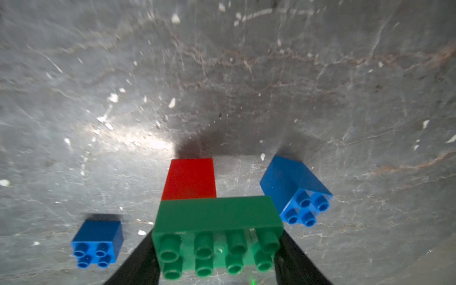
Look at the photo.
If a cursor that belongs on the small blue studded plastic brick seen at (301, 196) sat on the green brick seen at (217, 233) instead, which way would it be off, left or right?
left
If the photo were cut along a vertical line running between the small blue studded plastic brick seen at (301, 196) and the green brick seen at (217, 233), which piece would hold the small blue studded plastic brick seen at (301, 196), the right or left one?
right
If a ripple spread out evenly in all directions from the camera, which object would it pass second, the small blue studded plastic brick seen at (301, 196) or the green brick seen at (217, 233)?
the small blue studded plastic brick
